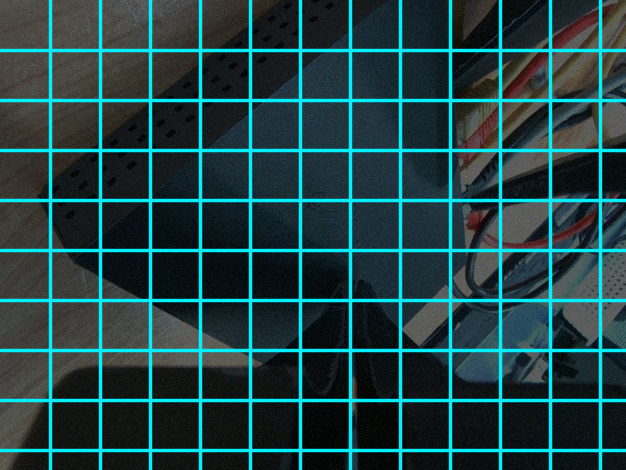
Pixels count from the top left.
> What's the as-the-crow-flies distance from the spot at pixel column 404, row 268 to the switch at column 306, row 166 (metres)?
As the crow flies, the spot at pixel column 404, row 268 to the switch at column 306, row 166 is 0.083m.
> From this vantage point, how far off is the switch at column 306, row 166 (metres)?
The camera sees the switch at column 306, row 166 at a depth of 0.106m.
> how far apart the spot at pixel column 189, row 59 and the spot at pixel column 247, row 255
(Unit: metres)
Measured in 3D, the distance from the spot at pixel column 189, row 59 to the spot at pixel column 247, row 255 is 0.048m.
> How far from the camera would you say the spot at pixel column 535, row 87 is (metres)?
Judging by eye, the spot at pixel column 535, row 87 is 0.209m from the camera.
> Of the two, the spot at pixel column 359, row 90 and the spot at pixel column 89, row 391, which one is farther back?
In this photo, of the spot at pixel column 359, row 90 and the spot at pixel column 89, row 391, the more distant one is the spot at pixel column 359, row 90.
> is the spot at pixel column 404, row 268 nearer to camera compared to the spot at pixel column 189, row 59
No
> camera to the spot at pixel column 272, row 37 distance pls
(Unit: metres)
The spot at pixel column 272, row 37 sits 0.097m from the camera.
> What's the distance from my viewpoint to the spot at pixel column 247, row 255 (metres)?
Relative to the camera, the spot at pixel column 247, row 255 sits at a depth of 0.111m.
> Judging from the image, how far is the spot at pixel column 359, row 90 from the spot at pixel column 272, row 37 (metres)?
The real-world distance between the spot at pixel column 359, row 90 and the spot at pixel column 272, row 37 is approximately 0.023m.
